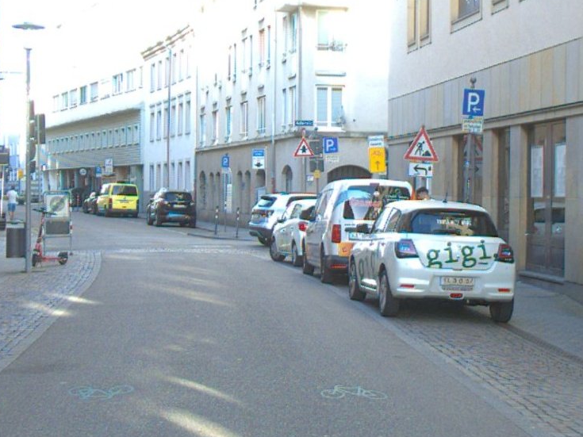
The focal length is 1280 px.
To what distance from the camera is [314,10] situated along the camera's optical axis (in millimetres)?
46065

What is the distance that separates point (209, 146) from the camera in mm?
63319

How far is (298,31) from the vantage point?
4620cm

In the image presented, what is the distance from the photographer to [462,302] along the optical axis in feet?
54.3

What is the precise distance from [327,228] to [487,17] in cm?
563

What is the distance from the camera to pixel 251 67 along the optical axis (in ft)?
179

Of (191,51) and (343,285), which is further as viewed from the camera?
(191,51)

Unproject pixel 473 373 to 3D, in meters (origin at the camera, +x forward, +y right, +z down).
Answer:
(11.48, 1.62, 1.31)

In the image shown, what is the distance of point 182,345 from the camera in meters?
13.0

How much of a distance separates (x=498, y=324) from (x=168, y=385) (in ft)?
23.4

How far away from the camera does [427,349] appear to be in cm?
1318

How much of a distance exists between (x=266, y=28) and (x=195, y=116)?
54.8ft

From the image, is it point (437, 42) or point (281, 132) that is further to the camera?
point (281, 132)

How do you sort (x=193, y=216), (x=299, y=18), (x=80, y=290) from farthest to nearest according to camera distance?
(x=193, y=216) > (x=299, y=18) > (x=80, y=290)

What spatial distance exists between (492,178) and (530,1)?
387 cm

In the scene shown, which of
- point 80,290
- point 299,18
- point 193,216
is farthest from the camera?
point 193,216

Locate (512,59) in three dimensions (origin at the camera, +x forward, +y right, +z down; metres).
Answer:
(24.09, 4.14, -2.84)

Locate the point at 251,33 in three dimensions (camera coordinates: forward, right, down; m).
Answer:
(54.46, -1.74, -7.53)

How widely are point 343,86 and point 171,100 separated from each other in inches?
1153

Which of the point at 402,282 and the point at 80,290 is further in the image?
the point at 80,290

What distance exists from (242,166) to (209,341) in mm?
42939

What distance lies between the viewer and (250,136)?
54235 mm

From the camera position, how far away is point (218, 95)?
61274 mm
